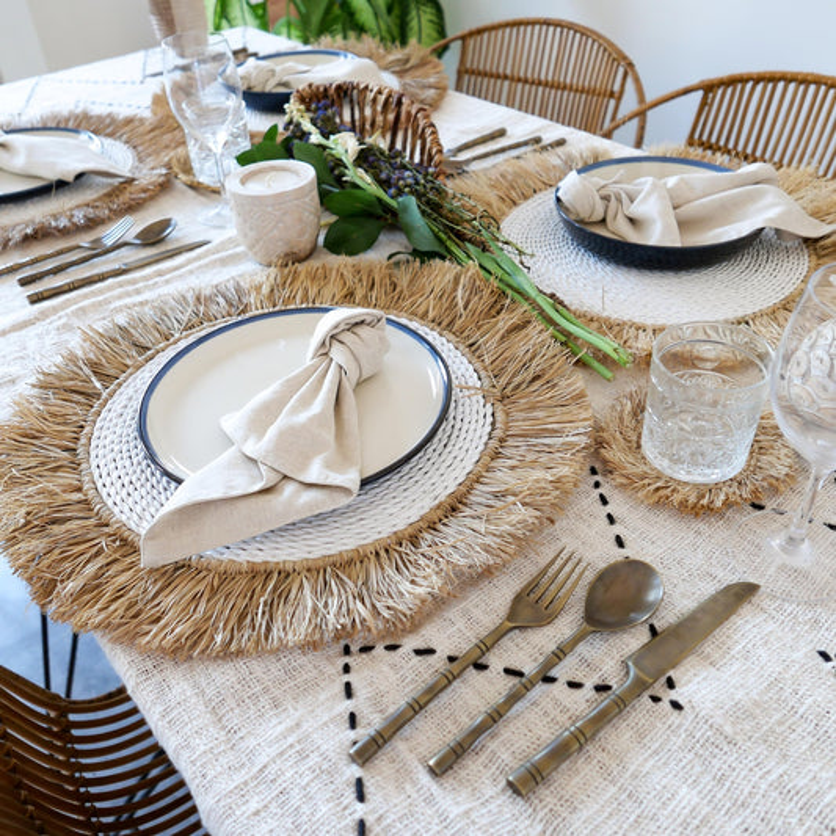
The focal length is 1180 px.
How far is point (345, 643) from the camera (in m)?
0.893
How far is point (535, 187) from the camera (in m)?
1.465
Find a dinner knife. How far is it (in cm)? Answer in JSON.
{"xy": [636, 683], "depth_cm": 84.9}
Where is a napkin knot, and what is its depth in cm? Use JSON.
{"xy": [279, 449], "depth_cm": 94.3}
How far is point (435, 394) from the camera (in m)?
1.048
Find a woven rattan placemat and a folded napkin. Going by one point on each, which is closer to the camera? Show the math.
Woven rattan placemat: at (319, 530), depth ≈ 94.0 cm
Folded napkin: at (687, 207), depth ≈ 129.2 cm
Compare the depths: 94.0 < 129.2
Closer: woven rattan placemat
